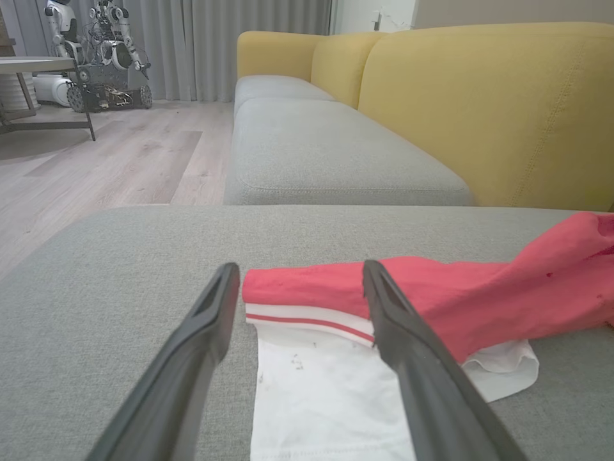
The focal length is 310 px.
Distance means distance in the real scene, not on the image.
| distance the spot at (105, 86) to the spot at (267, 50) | 147 cm |
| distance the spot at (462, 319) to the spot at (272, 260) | 19 cm |
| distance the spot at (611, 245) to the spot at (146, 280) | 42 cm |
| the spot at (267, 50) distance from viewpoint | 262 cm |
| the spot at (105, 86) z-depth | 271 cm |
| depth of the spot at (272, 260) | 34 cm |
